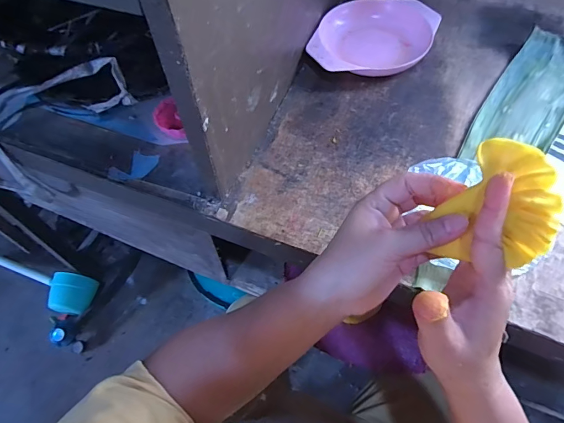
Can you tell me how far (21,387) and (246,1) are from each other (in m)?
1.132

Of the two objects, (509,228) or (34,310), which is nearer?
(509,228)

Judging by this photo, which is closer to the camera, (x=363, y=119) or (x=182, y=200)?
(x=182, y=200)

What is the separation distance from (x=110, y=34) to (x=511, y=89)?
1.828ft

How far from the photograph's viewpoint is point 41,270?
3.767 feet

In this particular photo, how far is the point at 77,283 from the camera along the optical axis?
1.101 metres

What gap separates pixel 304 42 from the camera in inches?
20.09

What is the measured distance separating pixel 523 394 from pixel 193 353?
1.822 feet

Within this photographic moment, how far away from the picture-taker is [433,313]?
207 millimetres

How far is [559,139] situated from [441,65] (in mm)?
172

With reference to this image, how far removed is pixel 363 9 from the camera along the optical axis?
0.541m

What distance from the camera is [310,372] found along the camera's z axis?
1.046 meters

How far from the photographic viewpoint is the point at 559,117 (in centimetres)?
46.7

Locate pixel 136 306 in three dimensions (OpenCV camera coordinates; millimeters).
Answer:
(-428, 279, 1138)

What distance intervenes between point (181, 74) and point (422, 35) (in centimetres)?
38.5

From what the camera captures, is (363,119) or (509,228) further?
(363,119)

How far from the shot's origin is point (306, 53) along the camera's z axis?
20.35 inches

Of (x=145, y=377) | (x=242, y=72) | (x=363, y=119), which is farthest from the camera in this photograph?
(x=363, y=119)

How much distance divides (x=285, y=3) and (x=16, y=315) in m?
1.149

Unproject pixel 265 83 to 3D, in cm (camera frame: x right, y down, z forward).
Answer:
(-1.8, -14.1, 42.9)

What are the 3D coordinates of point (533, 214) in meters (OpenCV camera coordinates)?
(0.149, 0.002, 0.232)

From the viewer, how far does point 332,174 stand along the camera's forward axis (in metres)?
0.437

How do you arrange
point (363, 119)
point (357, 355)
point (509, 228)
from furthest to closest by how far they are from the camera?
point (357, 355), point (363, 119), point (509, 228)
